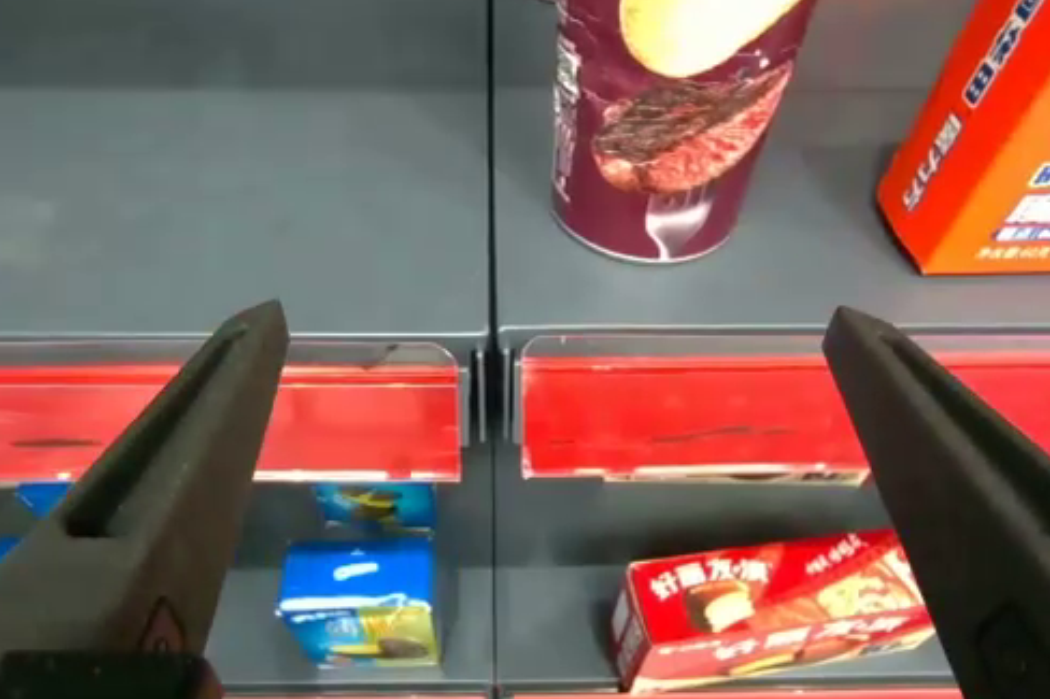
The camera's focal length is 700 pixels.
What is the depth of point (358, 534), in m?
0.597
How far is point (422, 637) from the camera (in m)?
0.492
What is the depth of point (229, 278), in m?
0.231
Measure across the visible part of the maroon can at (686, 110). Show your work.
Actual span ≈ 6.3 cm
Opposite edges: (555, 107), (772, 112)
Span in pixels = √((772 − 555)² + (112 − 107)²) = 217 px
